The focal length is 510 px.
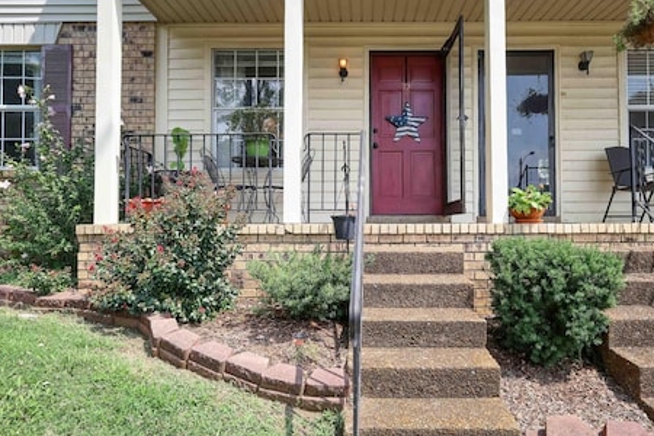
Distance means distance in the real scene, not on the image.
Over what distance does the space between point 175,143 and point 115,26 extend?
1.37 metres

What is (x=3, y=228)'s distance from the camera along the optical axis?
586 centimetres

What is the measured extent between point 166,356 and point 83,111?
424cm

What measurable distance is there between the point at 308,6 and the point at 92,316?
155 inches

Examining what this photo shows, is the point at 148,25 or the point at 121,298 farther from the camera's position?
the point at 148,25

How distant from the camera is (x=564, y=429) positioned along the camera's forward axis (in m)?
2.32

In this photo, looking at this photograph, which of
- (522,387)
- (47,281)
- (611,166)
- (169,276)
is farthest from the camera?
(611,166)

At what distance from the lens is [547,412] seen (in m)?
2.65

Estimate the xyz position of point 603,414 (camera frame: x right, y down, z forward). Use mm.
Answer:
(1483, 1054, 2612)

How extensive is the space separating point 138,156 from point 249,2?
6.76ft

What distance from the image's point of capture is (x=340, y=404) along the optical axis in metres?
2.63

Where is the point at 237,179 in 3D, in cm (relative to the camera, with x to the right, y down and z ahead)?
(-108, -47, 626)

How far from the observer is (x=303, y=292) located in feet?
11.2

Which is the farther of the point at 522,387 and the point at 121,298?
the point at 121,298

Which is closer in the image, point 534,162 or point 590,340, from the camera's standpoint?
point 590,340

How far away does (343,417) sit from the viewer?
2502mm

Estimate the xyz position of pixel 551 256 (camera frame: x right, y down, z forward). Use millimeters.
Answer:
(1367, 235, 2986)

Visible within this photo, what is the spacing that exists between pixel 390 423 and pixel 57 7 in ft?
20.6

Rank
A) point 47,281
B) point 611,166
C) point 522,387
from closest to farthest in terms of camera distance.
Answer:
point 522,387 → point 47,281 → point 611,166

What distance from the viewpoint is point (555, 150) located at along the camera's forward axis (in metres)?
6.09

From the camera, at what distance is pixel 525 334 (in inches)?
117

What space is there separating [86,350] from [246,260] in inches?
57.2

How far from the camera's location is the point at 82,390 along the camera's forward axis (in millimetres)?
2534
